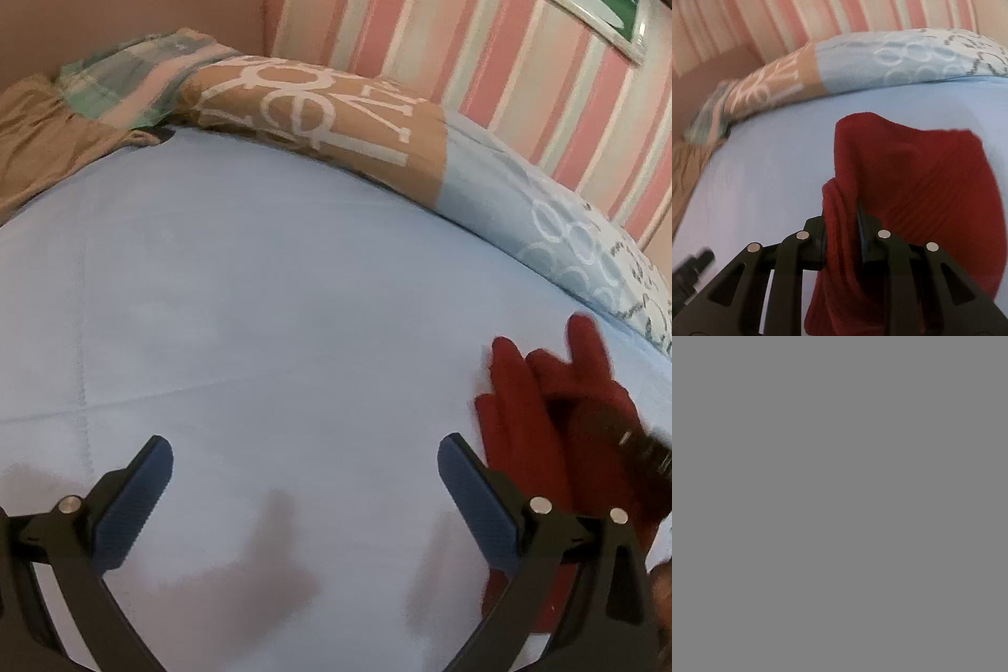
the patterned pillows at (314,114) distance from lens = 0.506 metres
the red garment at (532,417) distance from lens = 0.254 metres
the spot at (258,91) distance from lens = 0.502 metres
